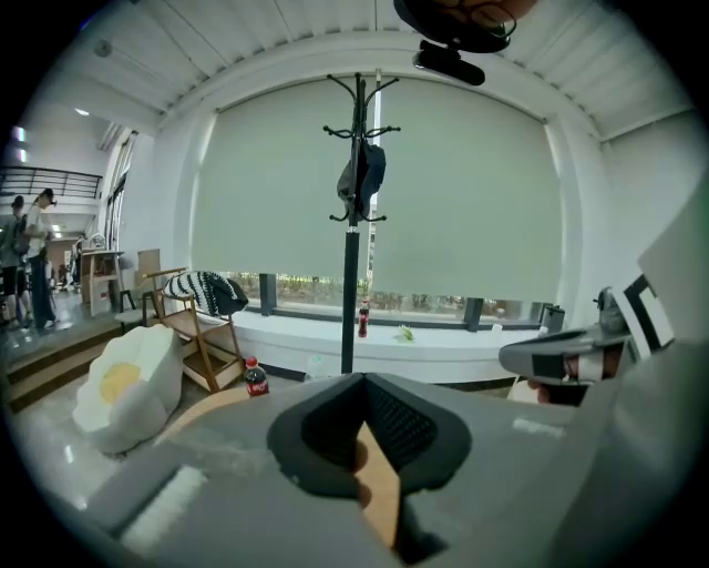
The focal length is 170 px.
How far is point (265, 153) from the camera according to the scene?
40.80 inches

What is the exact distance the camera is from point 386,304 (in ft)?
4.241

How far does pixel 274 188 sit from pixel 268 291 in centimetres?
81.3

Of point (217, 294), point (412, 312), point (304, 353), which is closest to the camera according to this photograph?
point (217, 294)

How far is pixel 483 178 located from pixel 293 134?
1.466 m

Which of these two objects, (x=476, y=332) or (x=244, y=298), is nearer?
(x=244, y=298)

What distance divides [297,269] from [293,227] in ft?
0.968

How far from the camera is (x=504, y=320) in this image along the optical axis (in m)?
1.153

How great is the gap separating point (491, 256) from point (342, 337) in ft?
3.712

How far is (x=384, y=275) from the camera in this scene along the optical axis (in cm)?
108.4

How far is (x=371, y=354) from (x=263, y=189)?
142.2 centimetres

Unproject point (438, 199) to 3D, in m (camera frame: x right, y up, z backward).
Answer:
(0.538, 0.569, -0.966)

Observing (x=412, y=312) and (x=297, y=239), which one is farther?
(x=412, y=312)

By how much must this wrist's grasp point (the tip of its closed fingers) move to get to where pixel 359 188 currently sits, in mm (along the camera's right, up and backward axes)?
(2, 392, -423)

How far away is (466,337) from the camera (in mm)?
1008

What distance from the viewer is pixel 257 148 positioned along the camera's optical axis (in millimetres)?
1033

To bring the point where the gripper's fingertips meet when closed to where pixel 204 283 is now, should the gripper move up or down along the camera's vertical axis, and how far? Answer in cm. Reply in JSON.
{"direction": "up", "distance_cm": 6.3}

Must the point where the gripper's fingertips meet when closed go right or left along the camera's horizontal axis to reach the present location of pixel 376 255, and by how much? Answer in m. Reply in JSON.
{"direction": "right", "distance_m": 0.120}

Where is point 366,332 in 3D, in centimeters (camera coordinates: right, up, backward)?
(6.1, -30.3, -104.4)

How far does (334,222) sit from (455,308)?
1148mm

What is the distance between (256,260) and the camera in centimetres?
117.5

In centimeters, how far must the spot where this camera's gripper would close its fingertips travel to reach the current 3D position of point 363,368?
100.8

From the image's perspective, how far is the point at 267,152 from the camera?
1.033m

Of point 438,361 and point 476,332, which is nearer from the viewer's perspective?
point 438,361

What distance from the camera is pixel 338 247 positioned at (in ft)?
3.585

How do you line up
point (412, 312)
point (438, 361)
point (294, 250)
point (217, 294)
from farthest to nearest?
point (412, 312), point (294, 250), point (438, 361), point (217, 294)

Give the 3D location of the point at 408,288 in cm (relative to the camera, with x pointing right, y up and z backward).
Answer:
(34.3, -2.6, -107.9)
